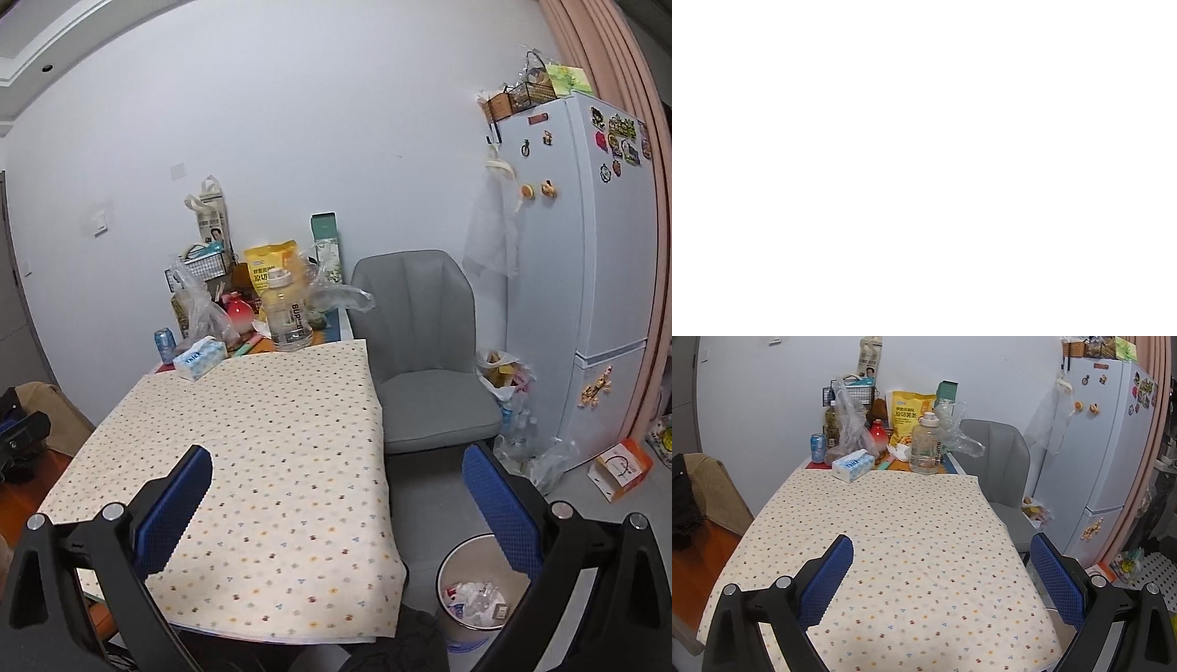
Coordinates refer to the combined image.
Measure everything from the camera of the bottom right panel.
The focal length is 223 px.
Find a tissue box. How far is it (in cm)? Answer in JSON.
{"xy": [853, 466], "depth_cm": 69.1}
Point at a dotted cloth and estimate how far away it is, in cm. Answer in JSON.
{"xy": [886, 531], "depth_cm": 51.1}
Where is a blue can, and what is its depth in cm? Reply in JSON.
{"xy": [817, 448], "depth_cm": 77.4}
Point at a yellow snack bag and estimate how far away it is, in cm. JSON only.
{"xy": [910, 416], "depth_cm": 97.9}
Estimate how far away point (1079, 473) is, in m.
1.127
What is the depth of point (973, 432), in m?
1.229
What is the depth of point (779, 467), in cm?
114.6
